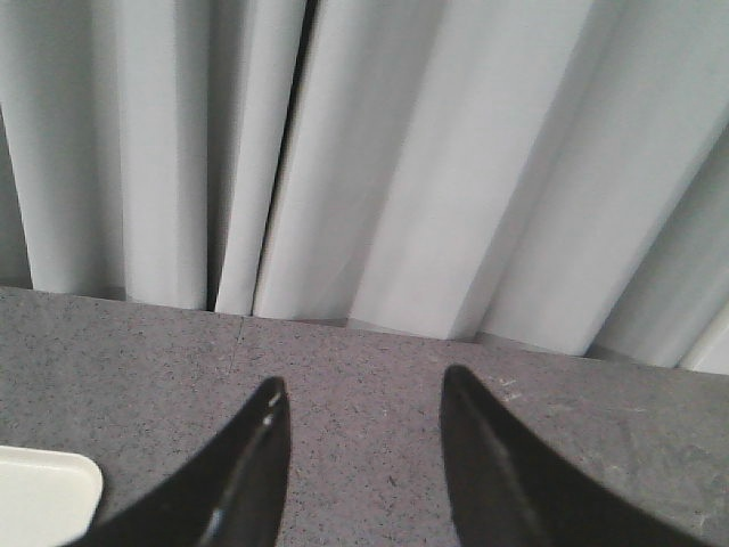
camera depth of the surface at x=415, y=530 (mm): 485
depth to the surface at x=702, y=56 (mm): 483
camera-nearest of the surface at x=441, y=503 and the surface at x=238, y=268: surface at x=441, y=503
